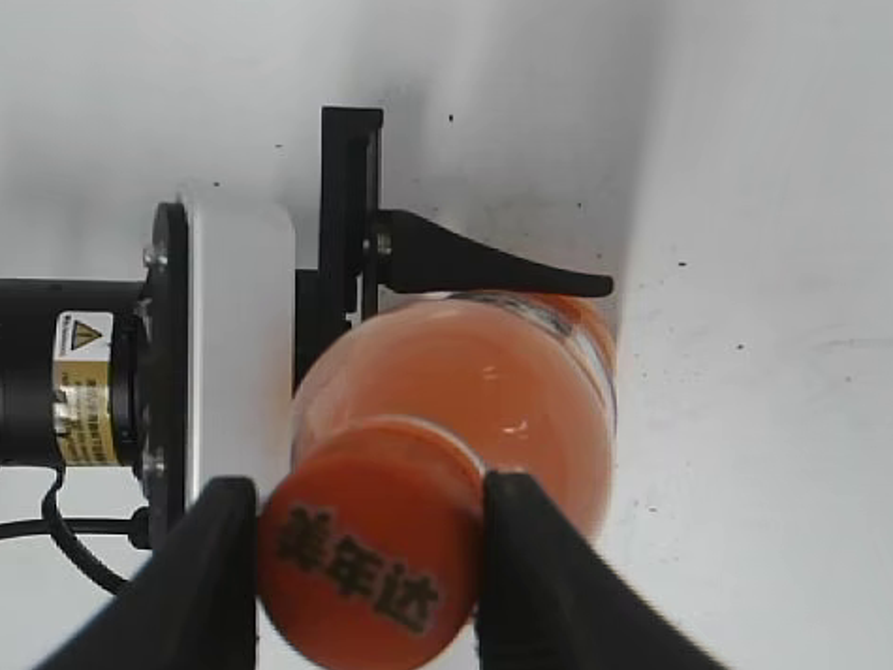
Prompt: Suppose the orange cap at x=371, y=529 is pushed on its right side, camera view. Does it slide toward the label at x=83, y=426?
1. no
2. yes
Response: 2. yes

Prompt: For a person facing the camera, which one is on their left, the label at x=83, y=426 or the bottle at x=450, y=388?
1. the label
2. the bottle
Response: 2. the bottle

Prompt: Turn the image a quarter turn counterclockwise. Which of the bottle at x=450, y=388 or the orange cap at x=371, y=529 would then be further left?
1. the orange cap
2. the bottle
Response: 2. the bottle

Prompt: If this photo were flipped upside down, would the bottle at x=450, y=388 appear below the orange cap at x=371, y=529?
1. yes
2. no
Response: 1. yes

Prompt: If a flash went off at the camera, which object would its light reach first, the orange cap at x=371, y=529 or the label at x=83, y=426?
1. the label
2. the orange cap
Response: 2. the orange cap

